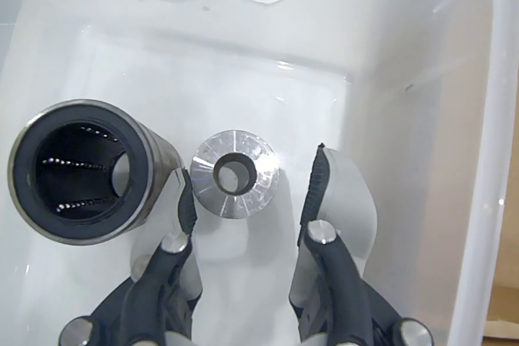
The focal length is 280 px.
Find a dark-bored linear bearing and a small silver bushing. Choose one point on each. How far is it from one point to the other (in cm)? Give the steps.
Dark-bored linear bearing: pixel (81, 170), depth: about 12.5 cm
Small silver bushing: pixel (233, 195), depth: about 11.9 cm
Gap in the image plane: about 7.0 cm
Depth gap = 12.5 - 11.9 = 0.6 cm
Straight-line distance = sqrt(gap in the image plane^2 + depth gap^2) = sqrt(7.0^2 + 0.6^2) = 7.0 cm
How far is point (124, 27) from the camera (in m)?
0.164
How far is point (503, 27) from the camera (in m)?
0.082
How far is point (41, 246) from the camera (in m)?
0.158
